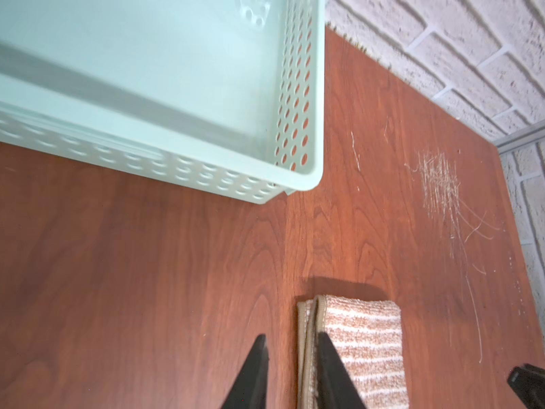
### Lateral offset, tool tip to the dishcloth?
right 6.4 centimetres

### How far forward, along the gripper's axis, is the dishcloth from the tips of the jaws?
8.5 centimetres

